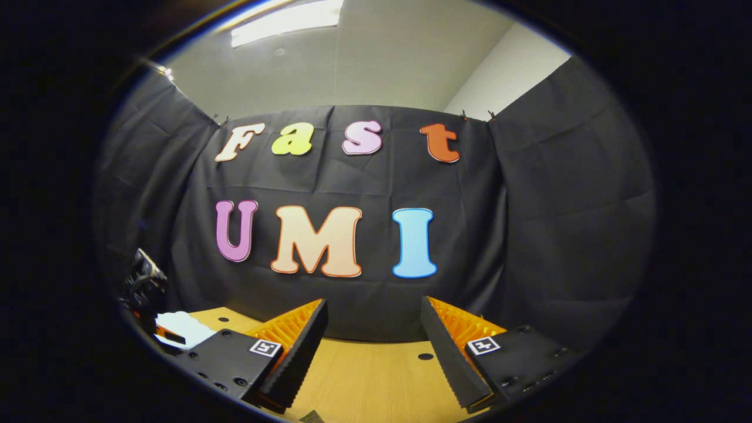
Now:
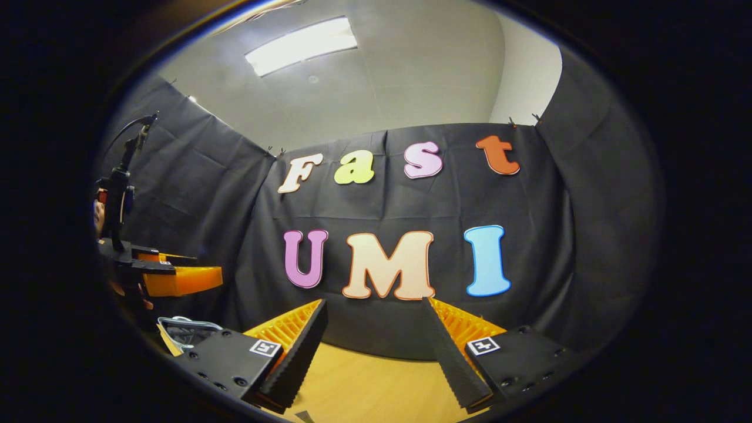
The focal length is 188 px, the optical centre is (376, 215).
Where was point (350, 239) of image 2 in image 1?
[279, 211]
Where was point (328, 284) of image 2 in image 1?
[258, 258]
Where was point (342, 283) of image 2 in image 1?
[271, 257]
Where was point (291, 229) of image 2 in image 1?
[223, 199]
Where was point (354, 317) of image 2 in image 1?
[282, 293]
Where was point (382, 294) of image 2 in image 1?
[309, 269]
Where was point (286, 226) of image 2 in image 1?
[219, 196]
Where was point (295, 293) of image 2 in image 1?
[227, 267]
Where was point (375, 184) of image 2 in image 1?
[311, 156]
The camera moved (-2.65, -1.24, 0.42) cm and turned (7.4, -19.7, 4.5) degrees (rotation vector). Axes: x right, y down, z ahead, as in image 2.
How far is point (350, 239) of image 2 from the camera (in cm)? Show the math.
Same point in image 1: (279, 211)
Lens distortion: too large to triangulate
Estimated depth ≈ 76.9 cm
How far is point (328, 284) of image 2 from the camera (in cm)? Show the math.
Same point in image 1: (258, 258)
Lens distortion: too large to triangulate
Estimated depth ≈ 71.1 cm
